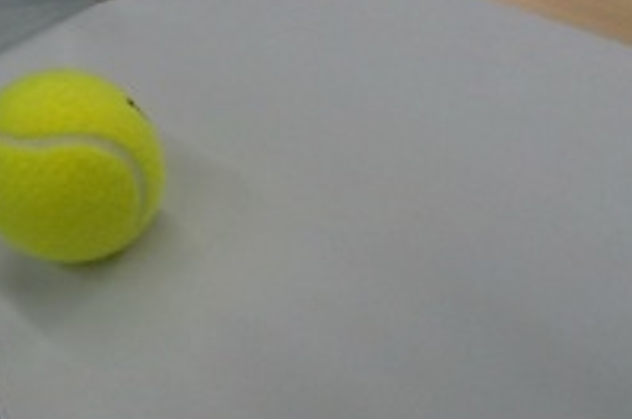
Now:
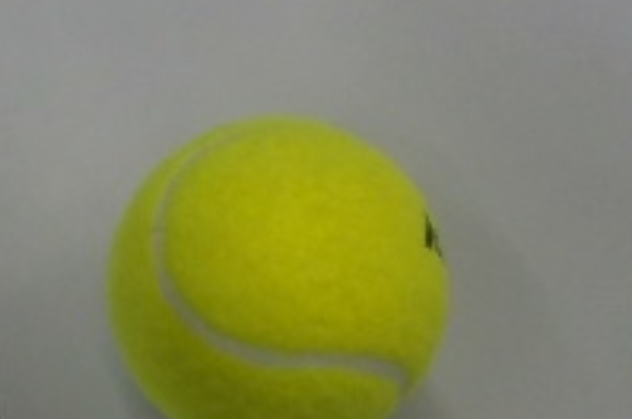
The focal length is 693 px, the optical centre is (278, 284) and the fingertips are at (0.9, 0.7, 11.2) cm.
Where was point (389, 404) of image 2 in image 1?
[125, 173]
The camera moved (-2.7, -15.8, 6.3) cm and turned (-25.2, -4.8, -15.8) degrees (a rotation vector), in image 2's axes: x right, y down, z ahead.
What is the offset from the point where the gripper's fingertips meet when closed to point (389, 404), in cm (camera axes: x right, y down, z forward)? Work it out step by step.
Same point in image 1: (125, 173)
Lens distortion: small
Corrected for the turn = (125, 173) rotated by (25.2, 4.8, 15.8) degrees = (250, -220)
Disparity in y = -220 - 404 = -624 px
Pixels from centre = -220 - 284 = -504 px
Depth = (focal length · move down - pixels from centre · move ahead) / disparity = (693 · (-15.8) - (-504) · 6.3) / (-624) = (-10949.4 - (-3175.2)) / (-624) = -7774.2 / (-624) = 12.5 cm
Right of the camera = (x - centre x) · depth / focal length = (389 - 278) · 12.5 / 693 = 2.0 cm
Down from the camera = (y - centre y) · depth / focal length = (404 - 284) · 12.5 / 693 = 2.2 cm
From the fingertips = (right, down, depth) - fingertips = (2.0, 2.2, 12.5) - (0.9, 0.7, 11.2) = (1.1, 1.5, 1.3) cm
Is that point where the fingertips would close? maybe
